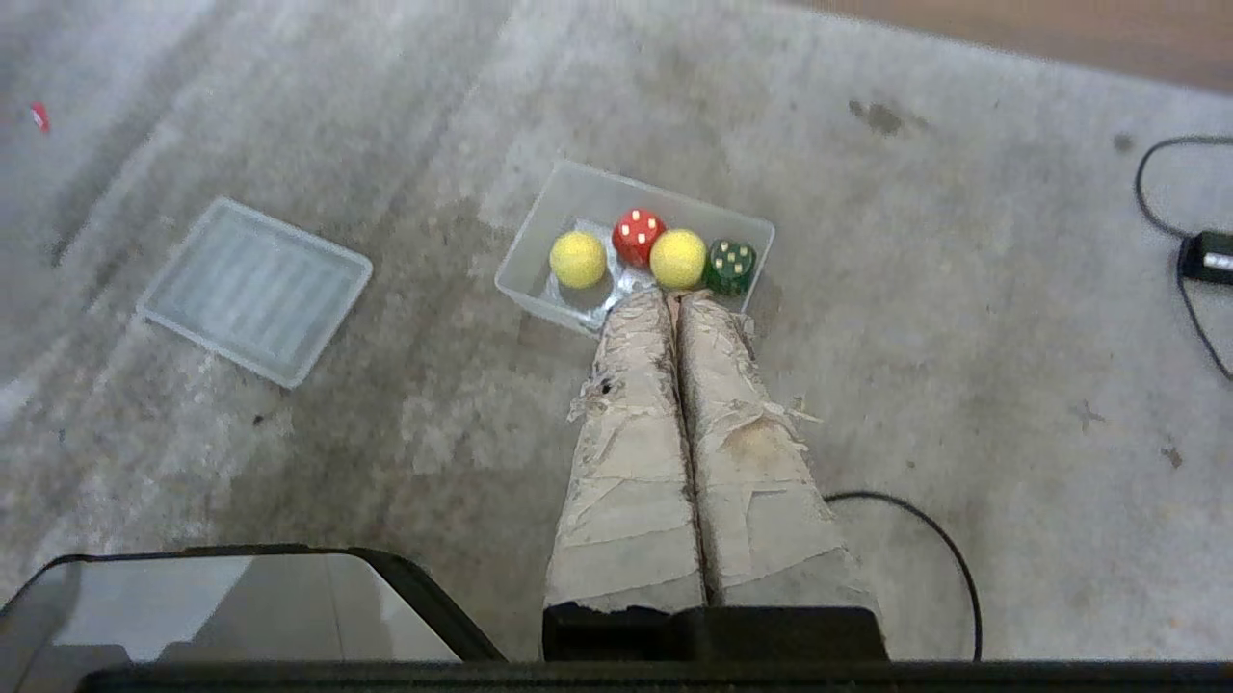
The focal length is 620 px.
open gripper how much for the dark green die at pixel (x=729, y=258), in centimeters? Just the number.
5.0
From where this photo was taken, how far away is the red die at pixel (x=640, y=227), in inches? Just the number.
27.7
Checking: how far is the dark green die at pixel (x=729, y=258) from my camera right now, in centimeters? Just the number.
67.9
